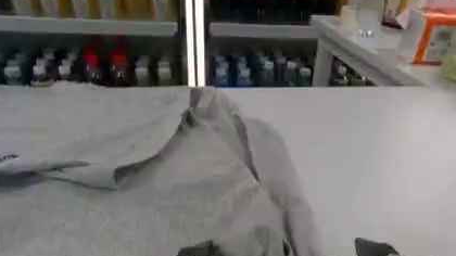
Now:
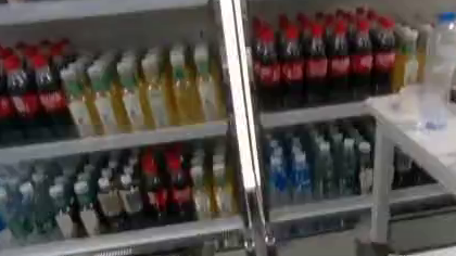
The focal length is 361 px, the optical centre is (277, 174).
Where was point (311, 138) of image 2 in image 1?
[256, 58]
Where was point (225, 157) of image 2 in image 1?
[171, 62]
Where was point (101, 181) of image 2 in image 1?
[36, 68]
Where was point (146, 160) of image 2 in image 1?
[87, 54]
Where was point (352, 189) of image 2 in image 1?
hidden
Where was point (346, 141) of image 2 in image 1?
[289, 64]
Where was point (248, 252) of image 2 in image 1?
hidden
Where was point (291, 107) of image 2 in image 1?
[240, 19]
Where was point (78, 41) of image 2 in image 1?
out of view
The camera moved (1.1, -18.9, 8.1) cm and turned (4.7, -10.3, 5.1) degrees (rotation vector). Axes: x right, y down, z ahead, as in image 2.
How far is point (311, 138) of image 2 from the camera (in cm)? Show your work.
Same point in image 1: (256, 58)
Lens distortion: small
Without the rotation = (256, 58) rotated by (-4.7, 10.3, -5.1) degrees = (312, 89)
Disparity in y = 89 − 138 = -49 px
Pixels from centre = 89 − 174 = -85 px
Depth = (focal length × move down − pixels from centre × move ahead) / disparity = (361 × (-18.9) − (-85) × 8.1) / (-49) = (-6822.9 − (-688.5)) / (-49) = -6134.4 / (-49) = 125.2 cm
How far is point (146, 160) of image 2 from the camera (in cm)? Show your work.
Same point in image 1: (87, 54)
Lens distortion: small
Without the rotation = (87, 54) rotated by (-4.7, 10.3, -5.1) degrees = (159, 106)
Disparity in y = 106 − 160 = -54 px
Pixels from centre = 106 − 174 = -68 px
Depth = (focal length × move down − pixels from centre × move ahead) / disparity = (361 × (-18.9) − (-68) × 8.1) / (-54) = (-6822.9 − (-550.8)) / (-54) = -6272.1 / (-54) = 116.2 cm
